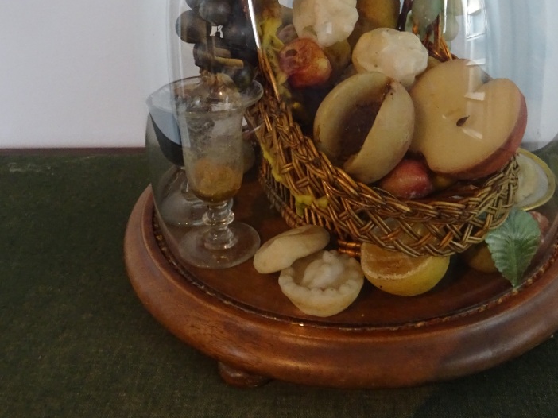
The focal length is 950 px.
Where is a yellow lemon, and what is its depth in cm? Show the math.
Location: (401, 270)
Endpoints: (360, 264), (442, 276)
Size in pixels = sqrt((442 - 360)**2 + (276 - 264)**2) = 83 px
Physical size ~ 5.1 cm
Distance from the camera = focal length * physical size / size in pixels = 950 * 5.1 / 83 = 58.4 cm
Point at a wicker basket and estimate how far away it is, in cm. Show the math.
Location: (368, 204)
Endpoints: (263, 159), (485, 233)
Size in pixels = sqrt((485 - 263)**2 + (233 - 159)**2) = 234 px
Physical size ~ 14.5 cm
Distance from the camera = focal length * physical size / size in pixels = 950 * 14.5 / 234 = 58.9 cm
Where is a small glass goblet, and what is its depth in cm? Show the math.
Location: (216, 172)
Endpoints: (215, 75), (218, 267)
Size in pixels = sqrt((218 - 215)**2 + (267 - 75)**2) = 192 px
Physical size ~ 12.6 cm
Distance from the camera = focal length * physical size / size in pixels = 950 * 12.6 / 192 = 62.3 cm
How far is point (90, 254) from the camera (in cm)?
71.1
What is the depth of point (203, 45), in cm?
61.5
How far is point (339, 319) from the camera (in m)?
0.572
